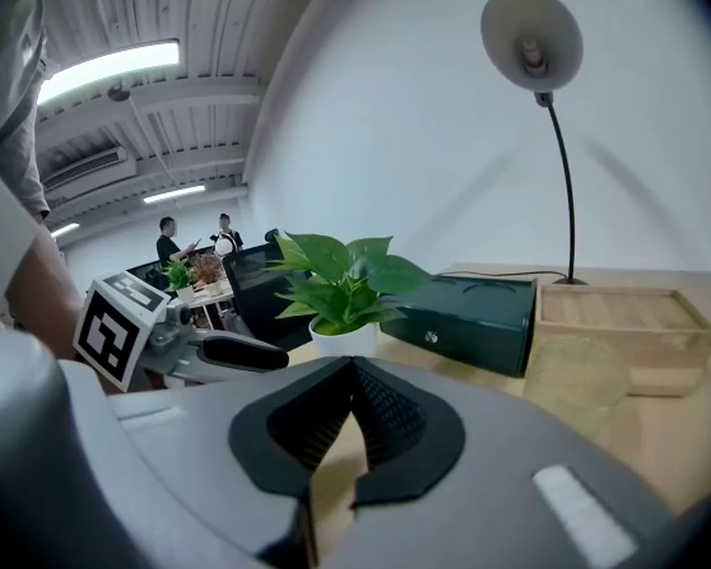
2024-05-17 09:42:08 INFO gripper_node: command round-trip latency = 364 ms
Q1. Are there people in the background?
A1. Yes, two people are visible in the background.

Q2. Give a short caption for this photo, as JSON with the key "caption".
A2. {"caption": "A gripper in front of a potted plant, a dark green box and a desk lamp in an office"}

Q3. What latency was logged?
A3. The logged round-trip latency was 364 ms.

Q4. Estimate the distance from the camera to the plant seen at (x=344, y=285). Give it in cm.
A4. 23.3

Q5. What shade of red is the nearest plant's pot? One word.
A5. White

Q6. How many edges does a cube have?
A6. A cube has 12 edges.

Q7. How much more depth does the surface at (x=259, y=200) have than the surface at (x=294, y=200)? Give it in cm.
A7. 105.1

